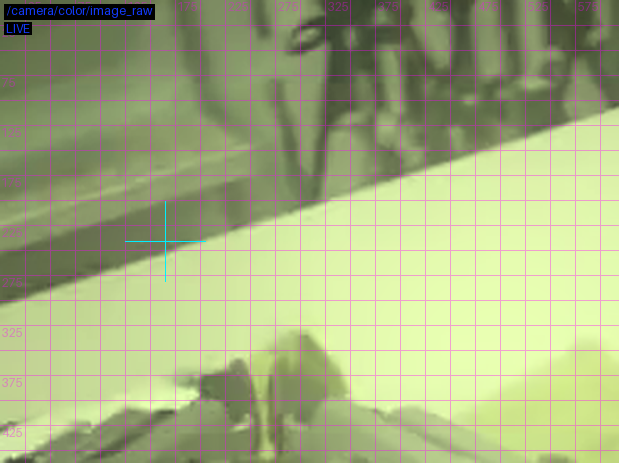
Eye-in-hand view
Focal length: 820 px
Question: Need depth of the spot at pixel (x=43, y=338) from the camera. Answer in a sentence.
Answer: In this image, the depth of the spot at pixel (x=43, y=338) is roughly 54 cm.

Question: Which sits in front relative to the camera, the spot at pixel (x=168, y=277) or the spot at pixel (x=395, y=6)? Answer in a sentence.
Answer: Between the spot at pixel (x=168, y=277) and the spot at pixel (x=395, y=6), the one closer to the camera is the spot at pixel (x=168, y=277).

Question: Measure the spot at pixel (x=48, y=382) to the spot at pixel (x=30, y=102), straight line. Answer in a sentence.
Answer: Going straight from the spot at pixel (x=48, y=382) to the spot at pixel (x=30, y=102) covers 97 cm.

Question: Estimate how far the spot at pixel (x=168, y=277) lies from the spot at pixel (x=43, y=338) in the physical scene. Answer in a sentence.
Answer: distance from the spot at pixel (x=43, y=338) to the spot at pixel (x=168, y=277) is roughly 10 cm

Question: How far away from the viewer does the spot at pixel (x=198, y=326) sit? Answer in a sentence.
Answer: The range from the camera to the spot at pixel (x=198, y=326) is 52 cm.

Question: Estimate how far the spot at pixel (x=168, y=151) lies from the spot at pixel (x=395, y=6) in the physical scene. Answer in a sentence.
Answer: The direct distance between the spot at pixel (x=395, y=6) and the spot at pixel (x=168, y=151) works out to 39 cm.

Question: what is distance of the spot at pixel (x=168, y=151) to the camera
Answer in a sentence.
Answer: The camera is separated from the spot at pixel (x=168, y=151) by 119 cm.

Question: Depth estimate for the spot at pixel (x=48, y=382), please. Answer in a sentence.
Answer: Looking through the camera, the spot at pixel (x=48, y=382) is about 49 cm away.

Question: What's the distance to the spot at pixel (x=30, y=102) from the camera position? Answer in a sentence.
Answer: The distance from the camera to the spot at pixel (x=30, y=102) is 135 cm.

